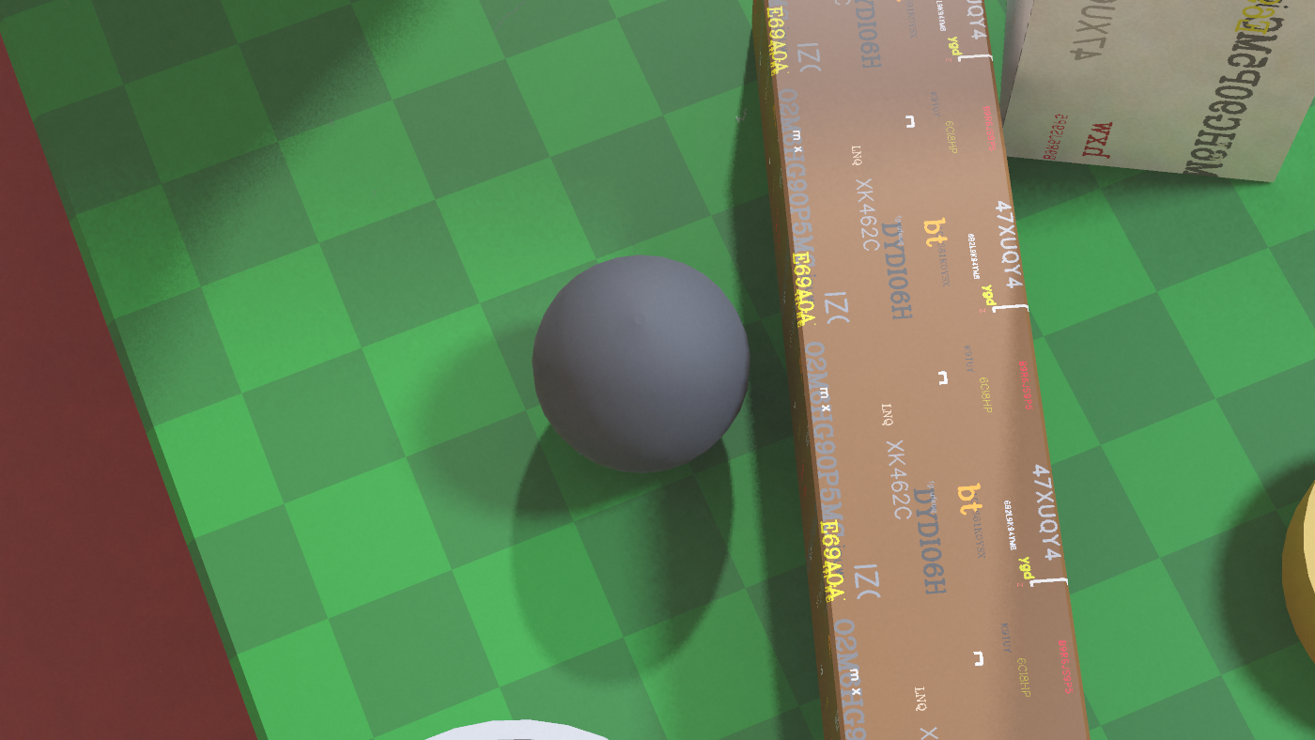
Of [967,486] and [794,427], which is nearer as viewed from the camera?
[967,486]

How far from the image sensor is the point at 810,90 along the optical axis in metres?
0.500

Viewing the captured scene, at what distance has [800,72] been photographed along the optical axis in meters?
0.502

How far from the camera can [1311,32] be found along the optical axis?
47.9 centimetres

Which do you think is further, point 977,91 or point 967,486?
point 977,91

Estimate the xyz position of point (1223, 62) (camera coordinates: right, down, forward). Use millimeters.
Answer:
(110, -60, 492)

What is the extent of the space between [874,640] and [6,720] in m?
0.853

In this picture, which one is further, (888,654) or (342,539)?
(342,539)

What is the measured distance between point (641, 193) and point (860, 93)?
5.9cm

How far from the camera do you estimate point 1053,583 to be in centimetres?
46.0

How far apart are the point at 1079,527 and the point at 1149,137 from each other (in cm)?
8.3

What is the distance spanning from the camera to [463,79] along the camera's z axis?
0.546 metres

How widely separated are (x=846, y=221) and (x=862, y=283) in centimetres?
1.4

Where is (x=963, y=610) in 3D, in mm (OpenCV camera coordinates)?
(55, 44, 458)

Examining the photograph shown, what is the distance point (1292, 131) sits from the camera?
0.513m

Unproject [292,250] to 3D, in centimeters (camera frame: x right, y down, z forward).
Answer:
(-7.7, -2.5, 53.0)

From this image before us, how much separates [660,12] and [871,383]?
11.8 cm

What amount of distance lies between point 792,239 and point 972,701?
9.7 centimetres

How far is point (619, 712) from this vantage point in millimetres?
491

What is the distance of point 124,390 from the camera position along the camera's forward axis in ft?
4.232

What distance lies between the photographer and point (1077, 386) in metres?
0.517
